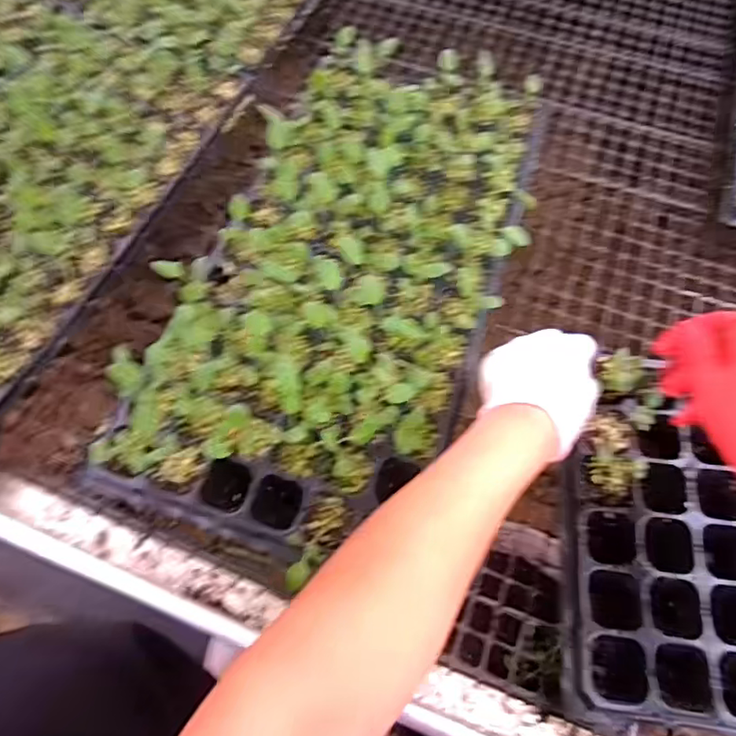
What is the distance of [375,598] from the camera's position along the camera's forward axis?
0.29 m

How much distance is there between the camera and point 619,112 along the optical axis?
0.66 m

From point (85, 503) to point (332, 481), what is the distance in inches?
8.06

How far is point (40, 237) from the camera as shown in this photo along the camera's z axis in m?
0.54

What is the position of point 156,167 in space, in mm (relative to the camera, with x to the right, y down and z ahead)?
(-222, -212, 605)

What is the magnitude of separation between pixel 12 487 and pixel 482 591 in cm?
39.5

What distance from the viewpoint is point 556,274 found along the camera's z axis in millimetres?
580

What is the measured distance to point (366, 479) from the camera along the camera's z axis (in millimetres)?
471

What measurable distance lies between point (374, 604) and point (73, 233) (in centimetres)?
46.2

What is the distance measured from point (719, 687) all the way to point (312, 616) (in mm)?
301

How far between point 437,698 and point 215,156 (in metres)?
0.86

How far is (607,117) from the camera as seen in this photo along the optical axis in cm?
66.2

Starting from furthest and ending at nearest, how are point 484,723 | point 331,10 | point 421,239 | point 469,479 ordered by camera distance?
point 331,10 > point 421,239 > point 484,723 > point 469,479

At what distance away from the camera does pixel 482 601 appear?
1.500ft

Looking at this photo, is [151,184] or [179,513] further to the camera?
[151,184]

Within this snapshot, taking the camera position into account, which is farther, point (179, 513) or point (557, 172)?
point (557, 172)

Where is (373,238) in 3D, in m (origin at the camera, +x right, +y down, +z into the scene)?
(0.006, -0.128, 0.560)

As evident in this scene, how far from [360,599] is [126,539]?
269 mm

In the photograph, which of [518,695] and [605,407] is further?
[605,407]

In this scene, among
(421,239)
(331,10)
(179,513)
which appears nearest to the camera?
(179,513)

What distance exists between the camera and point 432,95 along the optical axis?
0.60 m

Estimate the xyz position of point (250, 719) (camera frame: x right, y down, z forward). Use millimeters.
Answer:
(-47, 141, 244)

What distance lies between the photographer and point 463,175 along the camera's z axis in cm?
58.4
